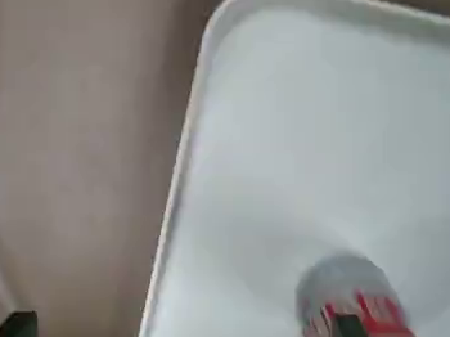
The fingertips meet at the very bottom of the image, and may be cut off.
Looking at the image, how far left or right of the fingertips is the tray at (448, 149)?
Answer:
It comes to 11.9 cm right.
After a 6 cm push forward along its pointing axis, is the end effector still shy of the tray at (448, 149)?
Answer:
yes
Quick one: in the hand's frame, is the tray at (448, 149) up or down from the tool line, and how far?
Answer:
Looks like 4.5 cm up.
